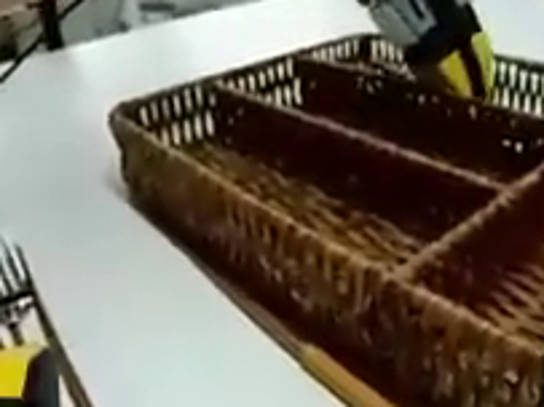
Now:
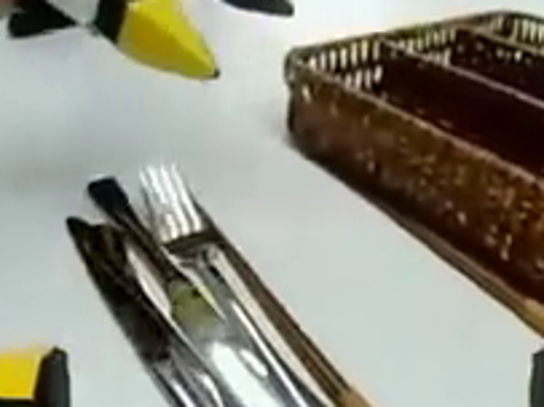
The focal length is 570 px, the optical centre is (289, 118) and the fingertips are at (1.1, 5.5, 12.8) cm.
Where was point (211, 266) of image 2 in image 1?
[21, 324]
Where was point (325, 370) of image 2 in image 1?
out of view
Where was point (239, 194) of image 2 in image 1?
[64, 250]
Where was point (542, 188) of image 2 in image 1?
[306, 234]
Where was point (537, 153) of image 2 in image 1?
[357, 186]
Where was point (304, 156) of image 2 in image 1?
[133, 208]
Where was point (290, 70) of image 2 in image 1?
[113, 125]
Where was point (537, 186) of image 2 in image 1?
[301, 232]
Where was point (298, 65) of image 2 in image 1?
[119, 120]
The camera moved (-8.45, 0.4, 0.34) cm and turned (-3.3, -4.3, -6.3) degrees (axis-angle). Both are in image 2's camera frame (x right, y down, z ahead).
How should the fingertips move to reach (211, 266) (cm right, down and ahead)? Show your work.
Match in image 1: (21, 324)
Lens distortion: too large to triangulate
Estimated depth ≈ 25.1 cm
Right of the camera ≈ -3.5 cm
Down from the camera ≈ 6.7 cm
From the fingertips = (right, down, depth) − fingertips = (-3.5, 6.7, 25.1) − (1.1, 5.5, 12.8) = (-4.6, 1.2, 12.3) cm
Would the fingertips close on that exact spot? no
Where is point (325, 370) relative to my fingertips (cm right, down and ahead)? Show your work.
Match in image 1: out of view, so can't triangulate
Estimated depth ≈ 19.1 cm
Right of the camera ≈ 1.3 cm
Down from the camera ≈ 9.1 cm
From the fingertips = (right, down, depth) − fingertips = (1.3, 9.1, 19.1) − (1.1, 5.5, 12.8) = (0.2, 3.6, 6.3) cm
Would the fingertips close on that exact spot? no
